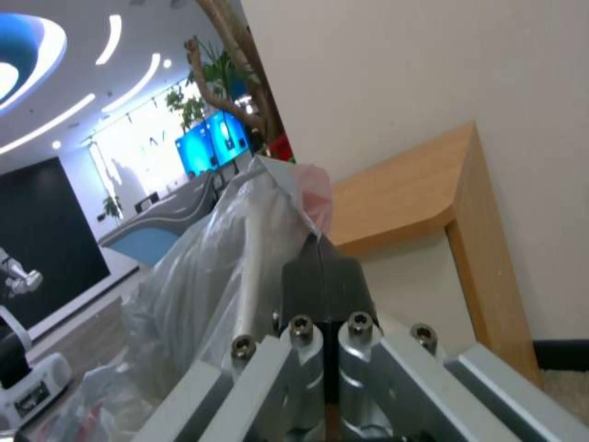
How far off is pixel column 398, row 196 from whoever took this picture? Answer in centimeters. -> The camera is 43.1 cm from pixel column 398, row 196.
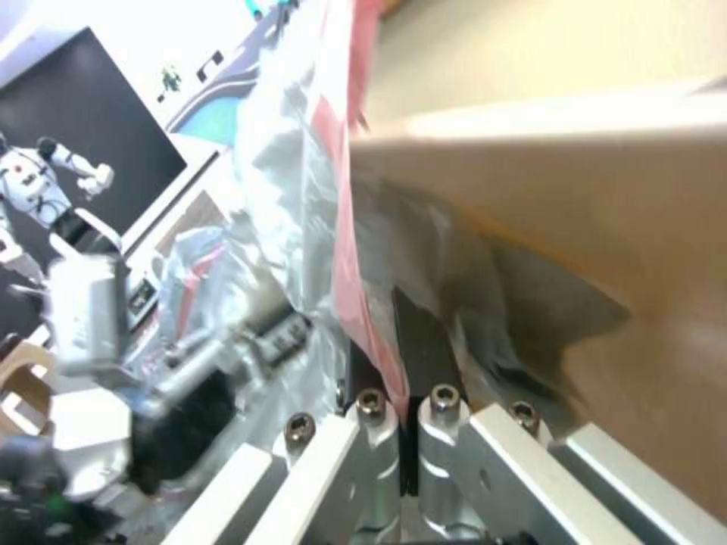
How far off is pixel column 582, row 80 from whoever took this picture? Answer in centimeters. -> The camera is 34.1 cm from pixel column 582, row 80.
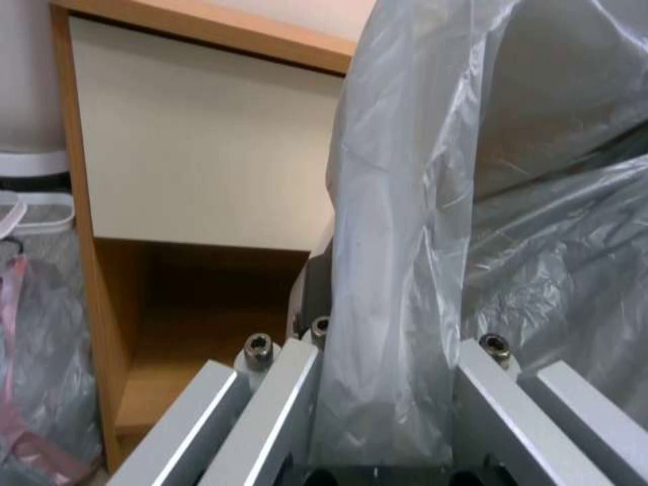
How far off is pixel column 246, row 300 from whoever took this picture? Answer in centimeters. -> The camera is 63.1 cm from pixel column 246, row 300.
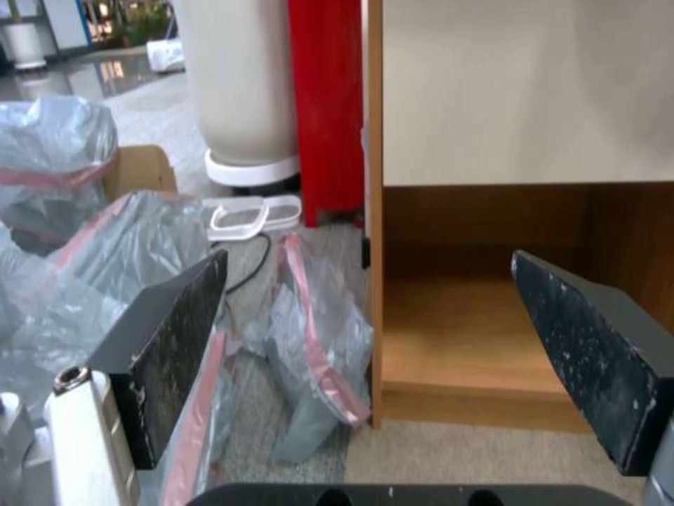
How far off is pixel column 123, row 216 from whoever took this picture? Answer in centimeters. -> The camera is 52.9 cm from pixel column 123, row 216.
